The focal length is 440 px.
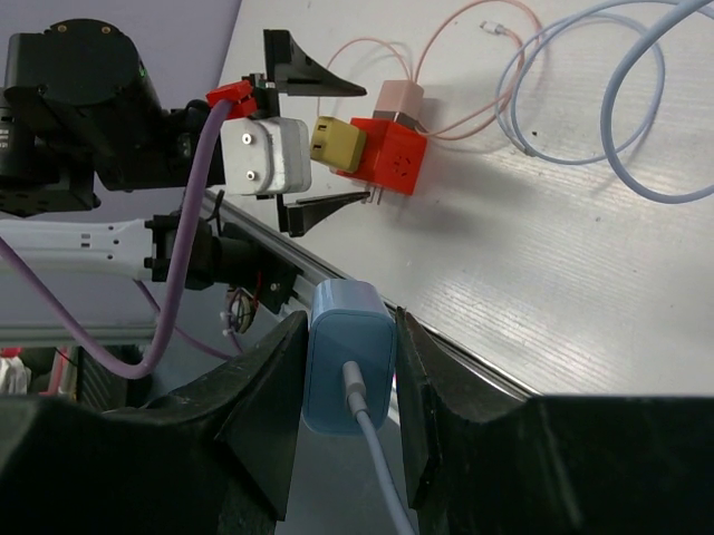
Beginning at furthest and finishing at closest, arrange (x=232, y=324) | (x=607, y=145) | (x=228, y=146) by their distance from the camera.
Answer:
(x=232, y=324), (x=607, y=145), (x=228, y=146)

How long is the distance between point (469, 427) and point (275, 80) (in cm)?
29.1

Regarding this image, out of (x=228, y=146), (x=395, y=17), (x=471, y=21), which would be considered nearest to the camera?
(x=228, y=146)

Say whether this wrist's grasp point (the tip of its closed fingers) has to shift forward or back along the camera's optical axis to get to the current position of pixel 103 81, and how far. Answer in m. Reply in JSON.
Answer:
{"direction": "forward", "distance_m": 0.080}

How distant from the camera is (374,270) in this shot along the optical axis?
469 mm

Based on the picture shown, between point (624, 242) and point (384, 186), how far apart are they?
0.21 m

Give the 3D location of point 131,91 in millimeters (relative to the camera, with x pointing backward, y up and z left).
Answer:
(-236, 95, 128)

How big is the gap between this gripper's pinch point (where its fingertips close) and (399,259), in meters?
0.30

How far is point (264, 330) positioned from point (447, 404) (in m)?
0.55

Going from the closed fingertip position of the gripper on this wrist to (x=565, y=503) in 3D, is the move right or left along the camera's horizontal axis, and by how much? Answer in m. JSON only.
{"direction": "right", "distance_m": 0.020}

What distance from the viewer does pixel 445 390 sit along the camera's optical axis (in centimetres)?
8.1

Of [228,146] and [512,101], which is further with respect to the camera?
[512,101]

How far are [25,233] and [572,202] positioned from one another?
0.52 metres

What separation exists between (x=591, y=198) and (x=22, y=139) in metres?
0.39

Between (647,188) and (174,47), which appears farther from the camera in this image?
(174,47)

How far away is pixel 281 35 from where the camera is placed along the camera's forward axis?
0.28 m

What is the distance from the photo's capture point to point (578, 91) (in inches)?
13.29

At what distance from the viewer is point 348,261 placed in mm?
499

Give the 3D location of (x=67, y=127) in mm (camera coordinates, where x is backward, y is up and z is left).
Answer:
(-250, 80, 173)

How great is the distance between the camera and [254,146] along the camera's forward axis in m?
0.24

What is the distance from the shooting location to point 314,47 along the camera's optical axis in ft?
1.93

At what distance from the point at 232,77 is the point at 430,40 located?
431 millimetres

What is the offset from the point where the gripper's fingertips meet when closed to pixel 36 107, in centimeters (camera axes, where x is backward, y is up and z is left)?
(-8.6, 10.4, 17.4)

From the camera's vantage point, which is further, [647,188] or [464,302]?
[464,302]

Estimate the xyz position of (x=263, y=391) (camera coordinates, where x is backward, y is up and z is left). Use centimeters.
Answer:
(-8.9, -2.6, 2.1)

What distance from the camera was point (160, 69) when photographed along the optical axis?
724 millimetres

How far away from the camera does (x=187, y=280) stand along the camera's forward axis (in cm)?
52.6
